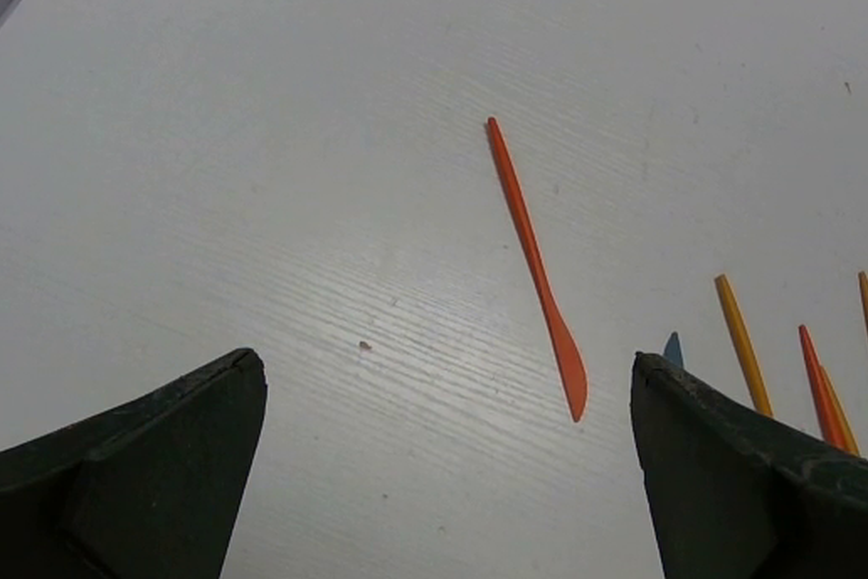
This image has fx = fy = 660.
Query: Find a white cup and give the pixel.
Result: not in frame
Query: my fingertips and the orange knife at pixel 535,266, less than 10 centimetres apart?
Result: no
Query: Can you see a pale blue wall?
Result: no
